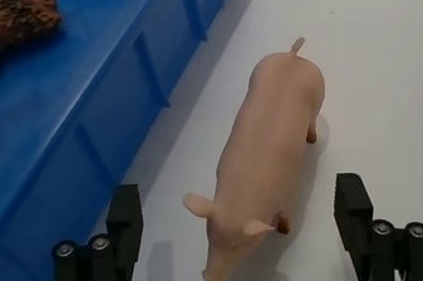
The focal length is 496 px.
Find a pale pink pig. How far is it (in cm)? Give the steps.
Location: (266, 135)
Opposite edges: (203, 277), (316, 66)
Size in the image = sqrt((316 - 203)**2 + (277 - 66)**2) = 239 px
Physical size ~ 9.0 cm
Distance = focal length * physical size / size in the image = 496 * 9.0 / 239 = 18.7 cm
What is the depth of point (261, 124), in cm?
18.0
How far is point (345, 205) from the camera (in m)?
0.161
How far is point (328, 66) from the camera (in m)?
0.256
